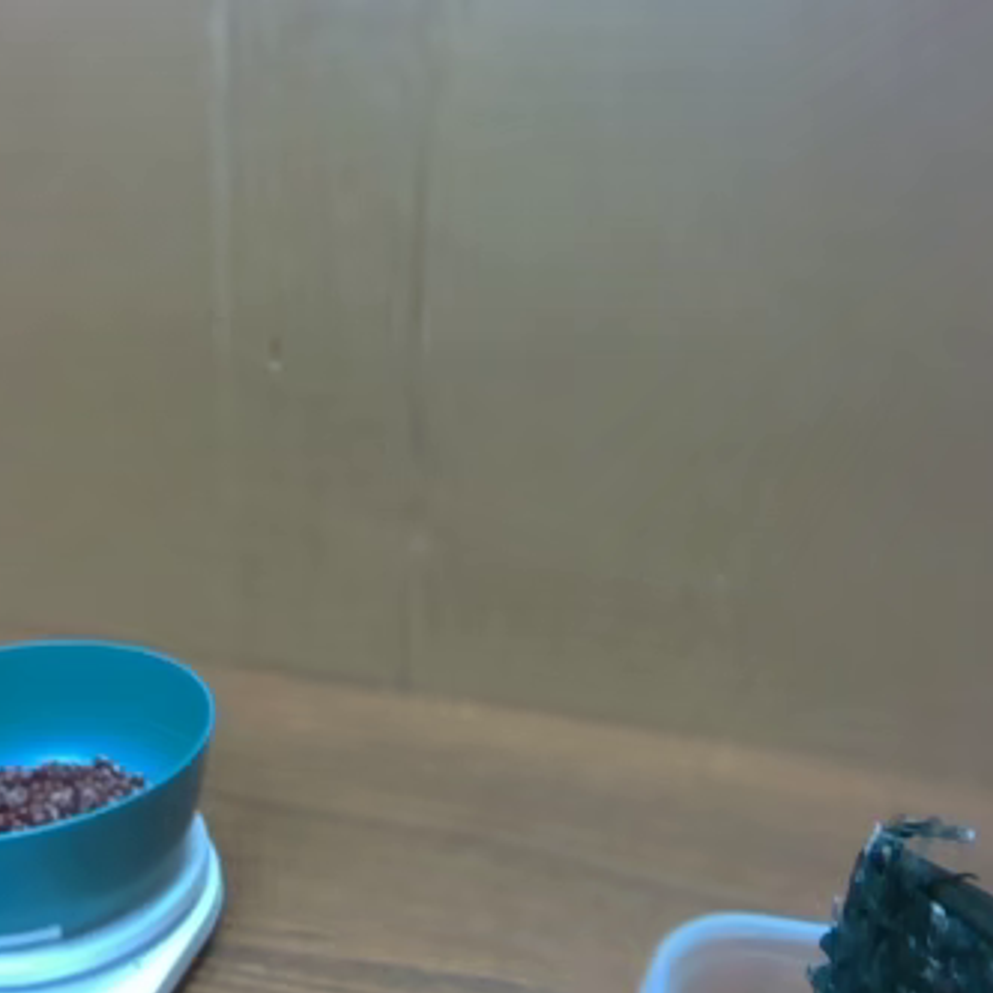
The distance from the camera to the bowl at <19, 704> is 481 mm.
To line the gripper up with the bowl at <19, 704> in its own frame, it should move 178 mm left and 205 mm down.
